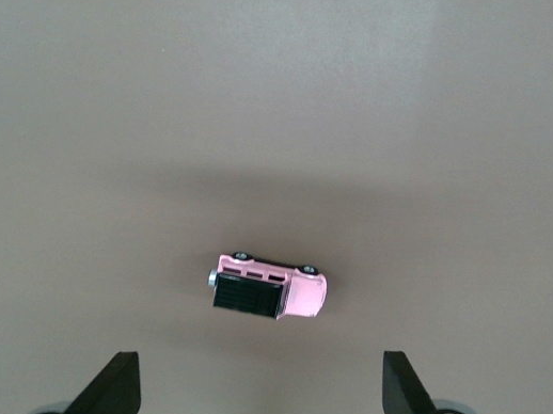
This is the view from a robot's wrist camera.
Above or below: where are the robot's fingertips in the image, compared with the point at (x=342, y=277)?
below
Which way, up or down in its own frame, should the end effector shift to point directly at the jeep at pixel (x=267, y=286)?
down
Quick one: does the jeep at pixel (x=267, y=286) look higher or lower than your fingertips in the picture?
higher
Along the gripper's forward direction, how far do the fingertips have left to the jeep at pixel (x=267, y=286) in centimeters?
27.0 centimetres
